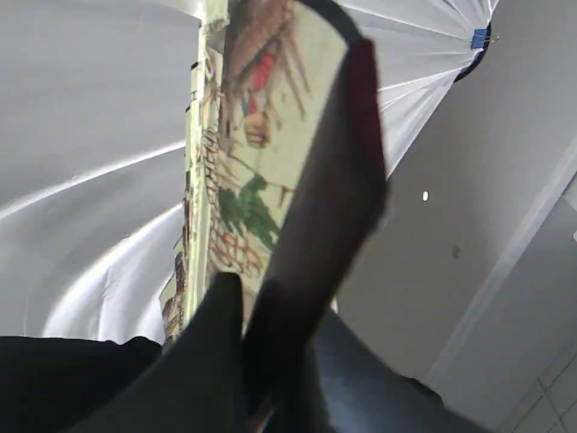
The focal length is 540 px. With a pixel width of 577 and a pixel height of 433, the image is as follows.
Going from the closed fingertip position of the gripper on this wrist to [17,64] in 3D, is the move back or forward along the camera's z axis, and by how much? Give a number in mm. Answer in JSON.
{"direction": "forward", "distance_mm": 1117}

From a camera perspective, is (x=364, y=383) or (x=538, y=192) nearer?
(x=364, y=383)

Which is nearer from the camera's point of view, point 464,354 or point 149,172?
point 149,172

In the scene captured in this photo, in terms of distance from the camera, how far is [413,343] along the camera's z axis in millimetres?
4363

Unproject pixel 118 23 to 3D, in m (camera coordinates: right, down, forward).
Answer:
(-0.402, -0.455, 1.238)

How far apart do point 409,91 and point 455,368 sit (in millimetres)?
3157

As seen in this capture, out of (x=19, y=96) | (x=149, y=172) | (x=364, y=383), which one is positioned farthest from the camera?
(x=149, y=172)

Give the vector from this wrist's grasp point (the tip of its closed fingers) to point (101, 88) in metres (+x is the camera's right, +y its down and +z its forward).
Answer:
(-0.465, -0.344, 1.201)

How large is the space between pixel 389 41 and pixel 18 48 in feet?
3.112

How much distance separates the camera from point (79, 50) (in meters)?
1.254

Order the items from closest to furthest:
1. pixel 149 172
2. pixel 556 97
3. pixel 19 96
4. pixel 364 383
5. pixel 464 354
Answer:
pixel 364 383 → pixel 19 96 → pixel 149 172 → pixel 556 97 → pixel 464 354

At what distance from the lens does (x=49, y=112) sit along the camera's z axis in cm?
133.2

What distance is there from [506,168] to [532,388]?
1.817 m

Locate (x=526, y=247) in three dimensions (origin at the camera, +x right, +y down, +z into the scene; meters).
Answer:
(1.532, 0.194, 3.646)

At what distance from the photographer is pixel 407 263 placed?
13.751 feet

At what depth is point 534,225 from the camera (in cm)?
355.3

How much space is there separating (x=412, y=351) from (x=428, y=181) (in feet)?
4.575

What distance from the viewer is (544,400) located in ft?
13.640

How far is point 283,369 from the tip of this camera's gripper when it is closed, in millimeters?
44

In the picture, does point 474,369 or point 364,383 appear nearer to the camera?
point 364,383

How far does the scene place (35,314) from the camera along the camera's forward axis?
1.830 m

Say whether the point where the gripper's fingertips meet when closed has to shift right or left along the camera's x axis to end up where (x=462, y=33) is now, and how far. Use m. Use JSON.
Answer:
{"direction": "right", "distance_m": 0.498}

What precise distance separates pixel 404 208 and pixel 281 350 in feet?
13.347

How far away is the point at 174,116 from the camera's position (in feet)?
4.663

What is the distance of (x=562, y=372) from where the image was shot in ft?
13.226

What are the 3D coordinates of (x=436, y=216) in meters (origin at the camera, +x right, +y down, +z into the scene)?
(1.050, -0.002, 3.963)

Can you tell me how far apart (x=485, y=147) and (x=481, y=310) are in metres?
1.136
